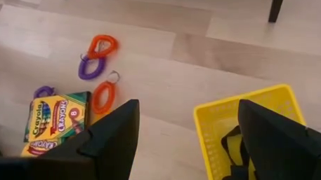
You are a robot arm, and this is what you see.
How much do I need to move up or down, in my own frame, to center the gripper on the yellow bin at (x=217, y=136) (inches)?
down 5.3

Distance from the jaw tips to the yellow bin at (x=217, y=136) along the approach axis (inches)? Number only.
6.4

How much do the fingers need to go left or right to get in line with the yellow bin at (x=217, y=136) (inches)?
right 2.1

